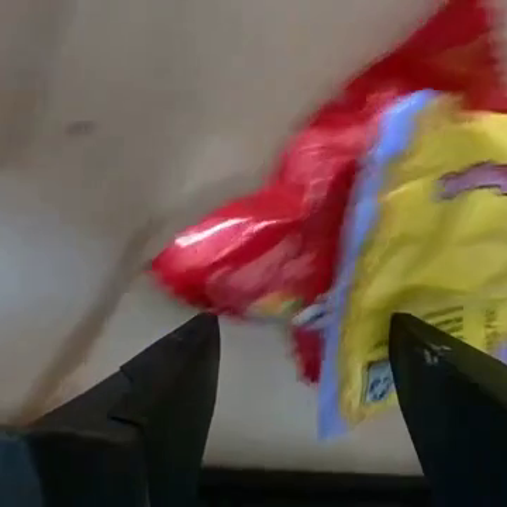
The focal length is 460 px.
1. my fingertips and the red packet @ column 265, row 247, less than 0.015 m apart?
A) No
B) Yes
A
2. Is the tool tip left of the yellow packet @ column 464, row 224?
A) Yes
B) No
A
